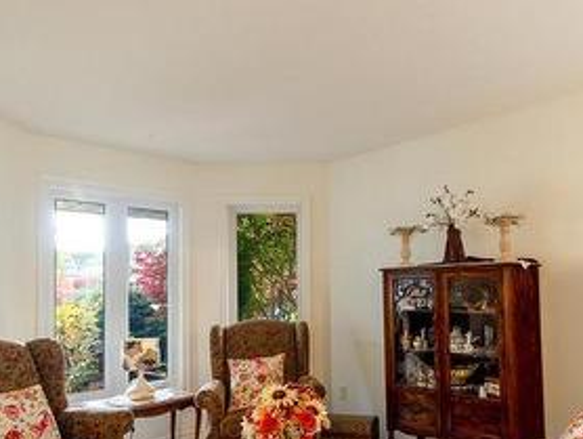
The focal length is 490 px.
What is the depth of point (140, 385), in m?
3.235
